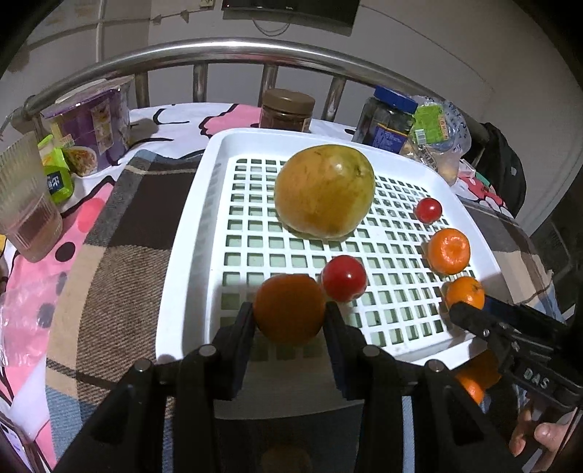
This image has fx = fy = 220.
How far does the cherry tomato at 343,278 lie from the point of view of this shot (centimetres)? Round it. 13 cm
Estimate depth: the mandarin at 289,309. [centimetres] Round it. 10 cm
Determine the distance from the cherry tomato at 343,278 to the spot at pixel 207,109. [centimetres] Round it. 38 cm
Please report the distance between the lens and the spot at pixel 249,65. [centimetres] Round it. 32 cm
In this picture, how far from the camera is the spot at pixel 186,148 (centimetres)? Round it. 24 cm
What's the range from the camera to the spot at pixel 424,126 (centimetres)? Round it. 26 cm
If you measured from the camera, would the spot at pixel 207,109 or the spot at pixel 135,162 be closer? the spot at pixel 135,162
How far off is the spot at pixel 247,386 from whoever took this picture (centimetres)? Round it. 10 cm
